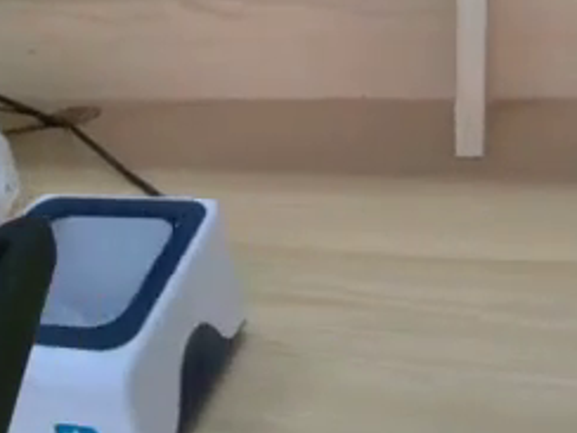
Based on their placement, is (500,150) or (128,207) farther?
(500,150)

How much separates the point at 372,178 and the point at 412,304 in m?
0.14

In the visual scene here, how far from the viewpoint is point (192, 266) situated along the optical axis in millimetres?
310

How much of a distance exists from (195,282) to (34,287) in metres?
0.20

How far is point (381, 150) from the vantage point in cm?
53.2

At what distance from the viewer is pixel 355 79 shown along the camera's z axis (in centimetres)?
61.9

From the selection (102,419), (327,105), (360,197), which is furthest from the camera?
(327,105)

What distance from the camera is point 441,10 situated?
0.57 meters

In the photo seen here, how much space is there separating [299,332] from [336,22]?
0.31m

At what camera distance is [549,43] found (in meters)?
0.55

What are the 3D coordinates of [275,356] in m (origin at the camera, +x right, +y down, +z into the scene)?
(-0.006, 0.064, 0.352)

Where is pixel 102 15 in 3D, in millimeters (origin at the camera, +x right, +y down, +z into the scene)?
(-154, -166, 661)

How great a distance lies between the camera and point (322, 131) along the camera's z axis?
0.57 m

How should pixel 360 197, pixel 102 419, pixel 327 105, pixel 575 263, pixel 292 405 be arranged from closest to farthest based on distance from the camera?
1. pixel 102 419
2. pixel 292 405
3. pixel 575 263
4. pixel 360 197
5. pixel 327 105

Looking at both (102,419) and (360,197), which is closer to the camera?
(102,419)

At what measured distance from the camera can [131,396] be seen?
0.27m

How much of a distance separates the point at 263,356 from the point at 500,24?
1.047ft

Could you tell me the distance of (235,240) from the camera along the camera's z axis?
17.71 inches

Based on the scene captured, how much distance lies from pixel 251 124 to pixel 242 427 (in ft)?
1.07

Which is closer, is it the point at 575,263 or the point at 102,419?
the point at 102,419

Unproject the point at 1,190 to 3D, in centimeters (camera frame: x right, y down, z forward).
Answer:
(-17.3, -1.5, 47.5)

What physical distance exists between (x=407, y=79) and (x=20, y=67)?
1.142 feet

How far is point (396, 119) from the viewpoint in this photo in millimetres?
575
